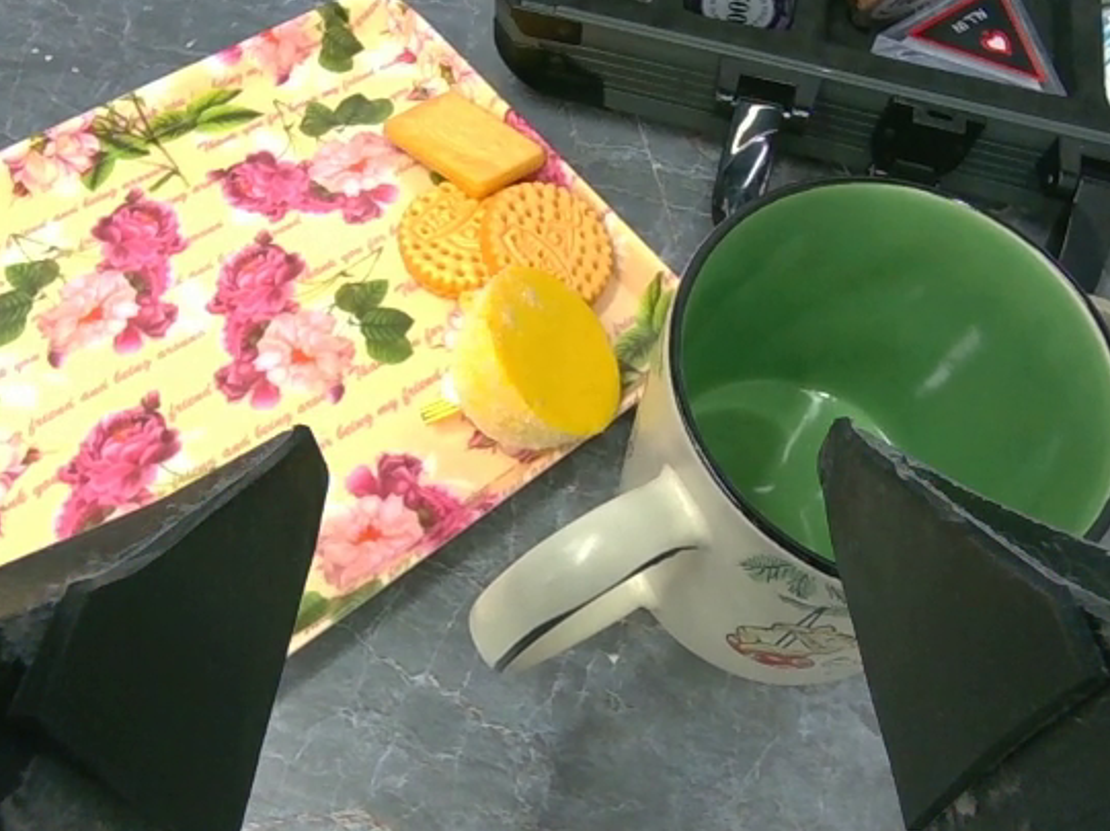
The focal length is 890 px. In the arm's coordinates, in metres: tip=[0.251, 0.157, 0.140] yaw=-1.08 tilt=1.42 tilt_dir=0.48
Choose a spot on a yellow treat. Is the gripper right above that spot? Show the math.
Yellow treat: at (532, 360)
Where the gripper would land: (560, 525)
Gap right in the image ≈ -0.006 m
Gap up in the image ≈ 0.065 m
Image right, in the arm's axes = (cos(yaw), sin(yaw)) = (cos(-1.08), sin(-1.08)) = (0.471, -0.882)
Image up, in the arm's axes = (-sin(yaw), cos(yaw)) = (0.882, 0.471)
Move = gap right × image right + gap up × image up = -0.006 × (0.471, -0.882) + 0.065 × (0.882, 0.471) = (0.055, 0.036) m
Goal = tip + move = (0.251, 0.157) + (0.055, 0.036) = (0.306, 0.193) m
Distance to move = √(0.055² + 0.036²) = 0.066 m
Lined up (within 0.02 m)? 0.066 ≥ 0.02, so no
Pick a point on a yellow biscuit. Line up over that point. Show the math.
Yellow biscuit: at (544, 232)
Where the gripper would land: (560, 525)
Gap right in the image ≈ -0.003 m
Gap up in the image ≈ 0.124 m
Image right, in the arm's axes = (cos(yaw), sin(yaw)) = (cos(-1.08), sin(-1.08)) = (0.471, -0.882)
Image up, in the arm's axes = (-sin(yaw), cos(yaw)) = (0.882, 0.471)
Move = gap right × image right + gap up × image up = -0.003 × (0.471, -0.882) + 0.124 × (0.882, 0.471) = (0.108, 0.061) m
Goal = tip + move = (0.251, 0.157) + (0.108, 0.061) = (0.359, 0.218) m
Distance to move = √(0.108² + 0.061²) = 0.124 m
Lined up to begin with (within 0.02 m)? 0.124 ≥ 0.02, so no
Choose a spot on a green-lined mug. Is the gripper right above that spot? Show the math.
Green-lined mug: at (870, 308)
Where the gripper would land: (560, 525)
Gap right in the image ≈ 0.088 m
Gap up in the image ≈ 0.073 m
Image right, in the arm's axes = (cos(yaw), sin(yaw)) = (cos(-1.08), sin(-1.08)) = (0.471, -0.882)
Image up, in the arm's axes = (-sin(yaw), cos(yaw)) = (0.882, 0.471)
Move = gap right × image right + gap up × image up = 0.088 × (0.471, -0.882) + 0.073 × (0.882, 0.471) = (0.106, -0.043) m
Goal = tip + move = (0.251, 0.157) + (0.106, -0.043) = (0.357, 0.114) m
Distance to move = √(0.106² + (-0.043)²) = 0.114 m
Lined up (within 0.02 m)? 0.114 ≥ 0.02, so no
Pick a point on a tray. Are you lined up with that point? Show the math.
Tray: at (128, 298)
Where the gripper would land: (560, 525)
Gap right in the image ≈ -0.144 m
Gap up in the image ≈ 0.106 m
Image right, in the arm's axes = (cos(yaw), sin(yaw)) = (cos(-1.08), sin(-1.08)) = (0.471, -0.882)
Image up, in the arm's axes = (-sin(yaw), cos(yaw)) = (0.882, 0.471)
Move = gap right × image right + gap up × image up = -0.144 × (0.471, -0.882) + 0.106 × (0.882, 0.471) = (0.026, 0.177) m
Goal = tip + move = (0.251, 0.157) + (0.026, 0.177) = (0.277, 0.334) m
Distance to move = √(0.026² + 0.177²) = 0.179 m
Lined up (within 0.02 m)? 0.179 ≥ 0.02, so no
